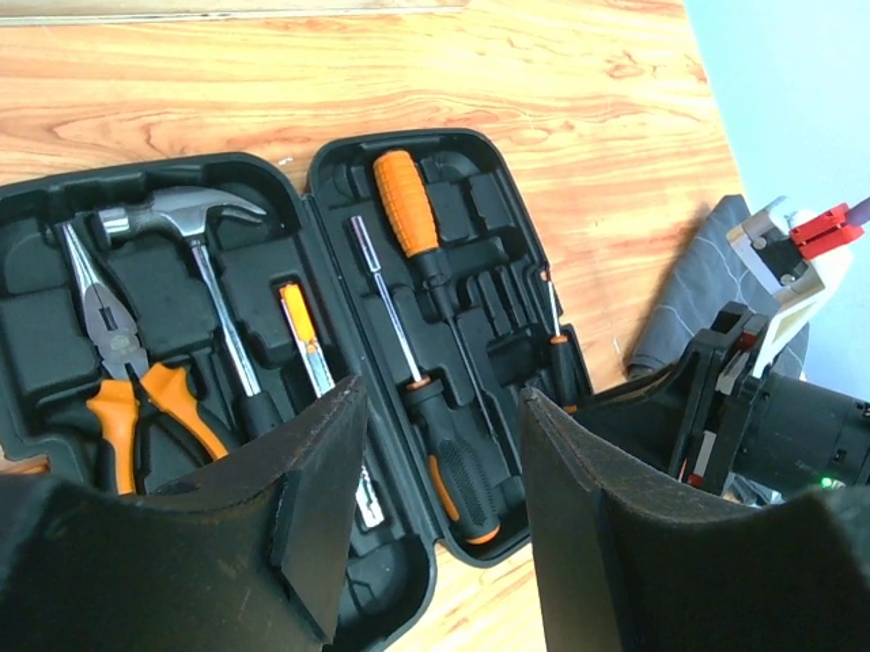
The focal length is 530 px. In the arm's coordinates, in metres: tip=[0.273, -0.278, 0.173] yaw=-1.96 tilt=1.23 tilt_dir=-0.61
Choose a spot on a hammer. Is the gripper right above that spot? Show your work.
Hammer: at (177, 211)
Spot straight below the gripper: (285, 436)
Error right in the image: about -0.070 m
Error up in the image: about 0.098 m
Image right, in the arm's axes = (cos(yaw), sin(yaw)) = (cos(-1.96), sin(-1.96)) = (-0.379, -0.925)
Image up, in the arm's axes = (-sin(yaw), cos(yaw)) = (0.925, -0.379)
Move = error right * image right + error up * image up = -0.070 * (-0.379, -0.925) + 0.098 * (0.925, -0.379) = (0.117, 0.028) m
New position = tip + move = (0.273, -0.278) + (0.117, 0.028) = (0.390, -0.250) m
Distance to move = sqrt(0.117^2 + 0.028^2) = 0.120 m
Lined up (within 0.02 m)? 0.120 >= 0.02, so no
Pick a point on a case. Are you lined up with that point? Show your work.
Case: at (303, 243)
Spot straight below the gripper: (285, 436)
Error right in the image: about -0.011 m (as if seen from straight overhead; perspective puts the point's pixel right of the landing spot)
Error up in the image: about 0.093 m
Image right, in the arm's axes = (cos(yaw), sin(yaw)) = (cos(-1.96), sin(-1.96)) = (-0.379, -0.925)
Image up, in the arm's axes = (-sin(yaw), cos(yaw)) = (0.925, -0.379)
Move = error right * image right + error up * image up = -0.011 * (-0.379, -0.925) + 0.093 * (0.925, -0.379) = (0.090, -0.025) m
New position = tip + move = (0.273, -0.278) + (0.090, -0.025) = (0.363, -0.303) m
Distance to move = sqrt(0.090^2 + (-0.025)^2) = 0.093 m
Lined up (within 0.02 m)? 0.093 >= 0.02, so no
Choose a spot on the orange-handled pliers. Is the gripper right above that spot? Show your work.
Orange-handled pliers: at (110, 325)
Spot straight below the gripper: (285, 436)
Error right in the image: about -0.088 m
Error up in the image: about 0.040 m
Image right, in the arm's axes = (cos(yaw), sin(yaw)) = (cos(-1.96), sin(-1.96)) = (-0.379, -0.925)
Image up, in the arm's axes = (-sin(yaw), cos(yaw)) = (0.925, -0.379)
Move = error right * image right + error up * image up = -0.088 * (-0.379, -0.925) + 0.040 * (0.925, -0.379) = (0.070, 0.066) m
New position = tip + move = (0.273, -0.278) + (0.070, 0.066) = (0.343, -0.212) m
Distance to move = sqrt(0.070^2 + 0.066^2) = 0.096 m
Lined up (within 0.02 m)? 0.096 >= 0.02, so no
